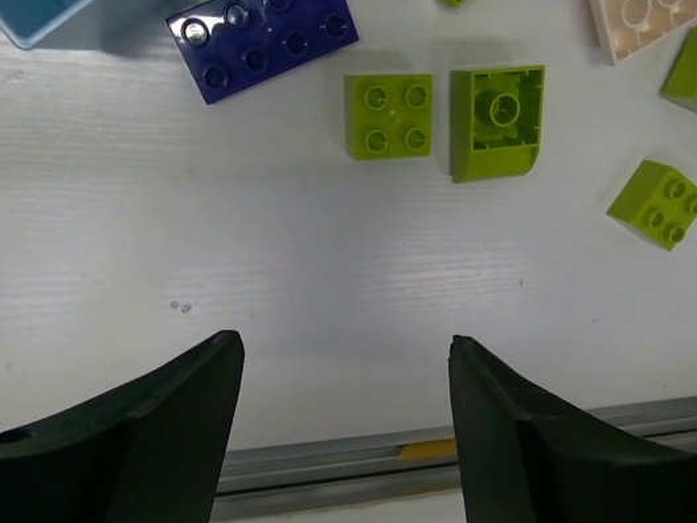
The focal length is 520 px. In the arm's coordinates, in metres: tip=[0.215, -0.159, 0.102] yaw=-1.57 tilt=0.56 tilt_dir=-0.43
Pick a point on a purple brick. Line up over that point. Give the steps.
Purple brick: pixel (285, 20)
Going straight down, the gripper lands at: (295, 251)
Gap right in the image ≈ -0.002 m
Gap up in the image ≈ 0.092 m
Image right, in the arm's axes = (cos(yaw), sin(yaw)) = (cos(-1.57), sin(-1.57)) = (0.001, -1.000)
Image up, in the arm's axes = (-sin(yaw), cos(yaw)) = (1.000, 0.001)
Move = gap right × image right + gap up × image up = -0.002 × (0.001, -1.000) + 0.092 × (1.000, 0.001) = (0.092, 0.002) m
Target = tip + move = (0.215, -0.159) + (0.092, 0.002) = (0.307, -0.157) m
Length of the move = √(0.092² + 0.002²) = 0.092 m
Lined up before moving (within 0.02 m)? 0.092 ≥ 0.02, so no
